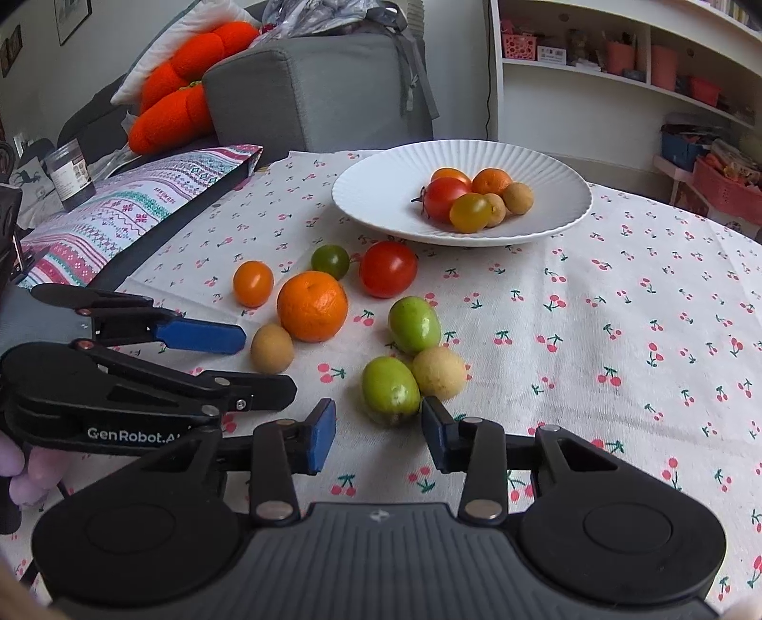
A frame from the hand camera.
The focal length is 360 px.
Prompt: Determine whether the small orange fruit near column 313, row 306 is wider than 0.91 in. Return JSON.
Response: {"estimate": true}

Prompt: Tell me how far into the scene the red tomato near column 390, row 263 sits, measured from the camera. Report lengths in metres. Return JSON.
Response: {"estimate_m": 0.215}

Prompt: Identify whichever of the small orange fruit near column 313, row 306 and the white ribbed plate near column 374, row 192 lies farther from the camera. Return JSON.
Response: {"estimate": "white ribbed plate"}

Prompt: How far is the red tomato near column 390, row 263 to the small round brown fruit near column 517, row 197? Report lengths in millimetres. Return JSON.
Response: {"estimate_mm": 117}

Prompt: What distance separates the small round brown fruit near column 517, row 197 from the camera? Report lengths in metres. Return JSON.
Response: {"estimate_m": 0.242}

